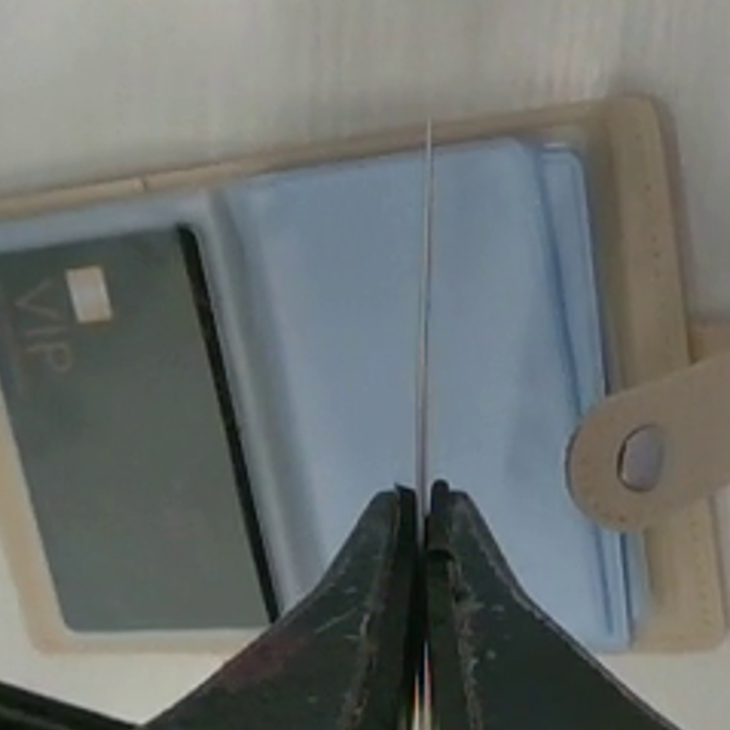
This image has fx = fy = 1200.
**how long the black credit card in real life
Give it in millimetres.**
85

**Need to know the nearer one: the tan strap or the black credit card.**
tan strap

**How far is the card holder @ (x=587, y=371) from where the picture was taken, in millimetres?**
214

